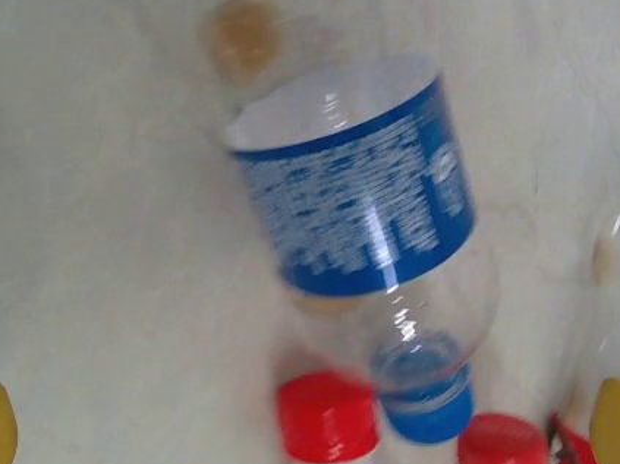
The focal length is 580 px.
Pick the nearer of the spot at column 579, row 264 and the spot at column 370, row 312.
It looks like the spot at column 370, row 312 is nearer.

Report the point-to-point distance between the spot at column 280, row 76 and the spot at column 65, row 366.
Best guess: 0.100 m.

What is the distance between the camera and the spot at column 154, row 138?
Estimated at 0.152 m.

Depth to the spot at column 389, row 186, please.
0.126 m.

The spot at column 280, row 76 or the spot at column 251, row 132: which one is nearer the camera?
The spot at column 251, row 132 is the nearer one.

